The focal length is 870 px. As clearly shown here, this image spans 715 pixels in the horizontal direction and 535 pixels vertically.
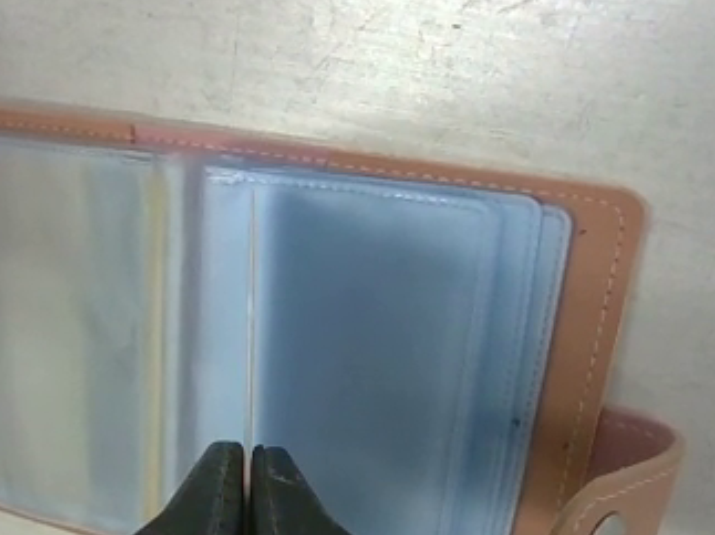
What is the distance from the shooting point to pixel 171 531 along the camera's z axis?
0.10 m

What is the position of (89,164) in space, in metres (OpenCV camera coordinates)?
(-0.059, -0.023, 0.190)

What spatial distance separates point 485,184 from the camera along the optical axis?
6.59 inches

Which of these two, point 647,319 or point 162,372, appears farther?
point 162,372

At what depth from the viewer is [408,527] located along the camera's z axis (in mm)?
184

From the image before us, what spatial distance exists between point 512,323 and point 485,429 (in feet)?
0.07

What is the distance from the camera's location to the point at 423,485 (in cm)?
18.2

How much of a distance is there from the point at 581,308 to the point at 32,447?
13.9cm

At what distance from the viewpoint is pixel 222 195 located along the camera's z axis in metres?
0.18

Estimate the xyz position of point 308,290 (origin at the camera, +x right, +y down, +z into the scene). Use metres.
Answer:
(-0.010, 0.005, 0.181)

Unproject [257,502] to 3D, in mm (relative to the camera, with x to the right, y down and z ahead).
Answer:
(-14, 34, 122)

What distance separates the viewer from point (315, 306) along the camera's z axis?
0.18 meters

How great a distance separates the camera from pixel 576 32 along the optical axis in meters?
0.16

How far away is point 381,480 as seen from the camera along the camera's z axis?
18.4 centimetres

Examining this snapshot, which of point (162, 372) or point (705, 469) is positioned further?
point (162, 372)

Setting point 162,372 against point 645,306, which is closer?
point 645,306

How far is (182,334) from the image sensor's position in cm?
19.4

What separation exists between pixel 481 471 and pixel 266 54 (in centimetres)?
9.4

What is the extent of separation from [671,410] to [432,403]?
4.5 cm
